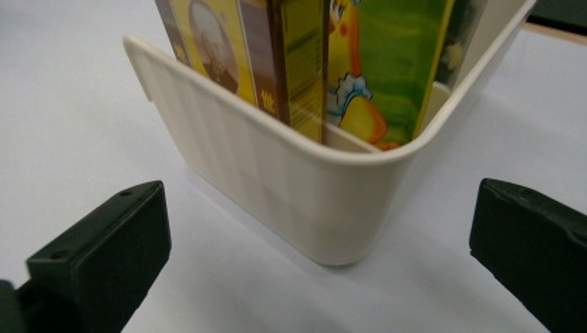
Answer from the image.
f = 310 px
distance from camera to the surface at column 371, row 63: 103 millimeters
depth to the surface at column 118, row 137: 218 millimeters
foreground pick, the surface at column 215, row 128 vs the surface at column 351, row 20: The surface at column 351, row 20
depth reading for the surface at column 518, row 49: 300 millimeters
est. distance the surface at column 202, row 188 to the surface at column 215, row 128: 76 millimeters
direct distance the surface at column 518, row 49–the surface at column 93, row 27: 439 millimeters
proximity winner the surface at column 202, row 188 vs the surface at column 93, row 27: The surface at column 202, row 188
